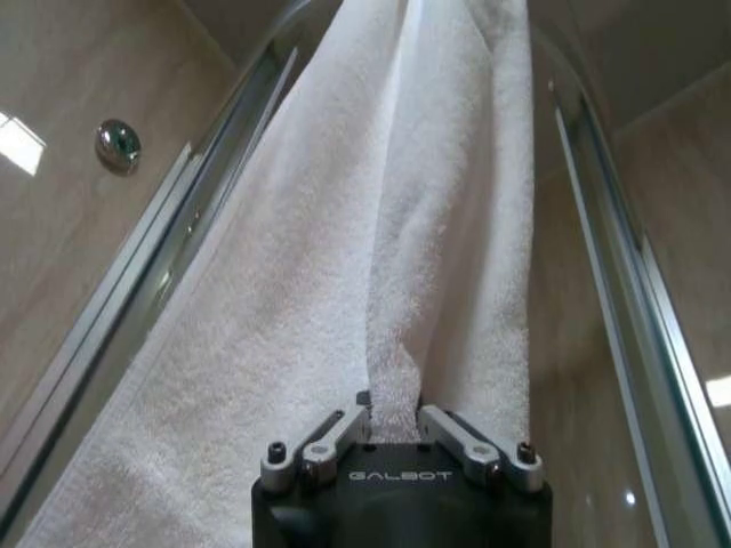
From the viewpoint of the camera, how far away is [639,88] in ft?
3.57

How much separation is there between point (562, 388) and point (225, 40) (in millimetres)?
1253

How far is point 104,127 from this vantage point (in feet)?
2.83

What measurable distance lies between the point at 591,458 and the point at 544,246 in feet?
1.69

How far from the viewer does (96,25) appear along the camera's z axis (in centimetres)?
93.2

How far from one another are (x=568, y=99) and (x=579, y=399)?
0.51 m

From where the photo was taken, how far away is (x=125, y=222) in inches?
33.41

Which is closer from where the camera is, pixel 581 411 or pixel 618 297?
pixel 618 297

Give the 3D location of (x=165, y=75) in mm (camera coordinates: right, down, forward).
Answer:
(-577, -431, 1043)

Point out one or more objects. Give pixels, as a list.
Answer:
- towel [434, 228]

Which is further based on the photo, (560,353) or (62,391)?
(560,353)

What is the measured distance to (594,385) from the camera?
874mm

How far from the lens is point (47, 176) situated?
75.7 cm

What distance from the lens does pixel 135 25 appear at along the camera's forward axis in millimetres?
1013

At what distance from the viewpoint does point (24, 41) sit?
80.1 centimetres

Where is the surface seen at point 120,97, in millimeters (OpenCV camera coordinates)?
(-625, -342, 927)

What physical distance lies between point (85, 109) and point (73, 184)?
0.16 meters
